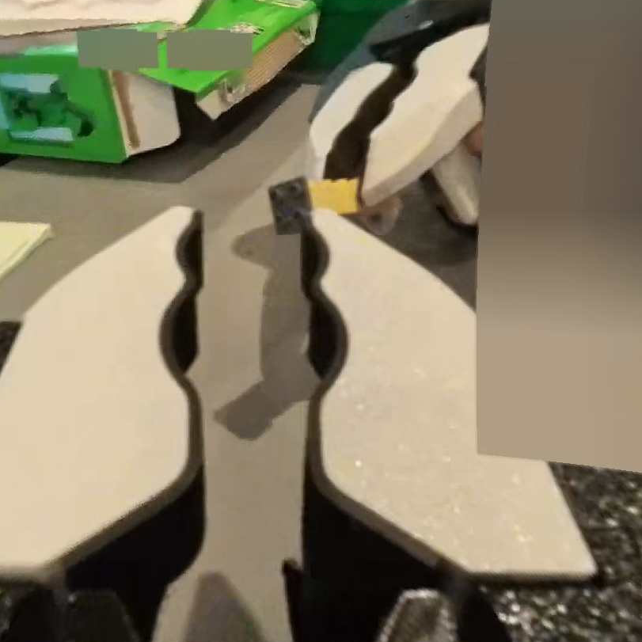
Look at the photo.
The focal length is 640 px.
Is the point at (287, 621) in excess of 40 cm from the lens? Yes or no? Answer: no
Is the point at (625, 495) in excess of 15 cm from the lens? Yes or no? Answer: no
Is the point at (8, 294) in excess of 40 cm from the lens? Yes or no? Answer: no
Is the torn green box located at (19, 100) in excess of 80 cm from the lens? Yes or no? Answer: no
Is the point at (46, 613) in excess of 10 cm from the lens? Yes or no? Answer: no
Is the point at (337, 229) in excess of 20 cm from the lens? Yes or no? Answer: no
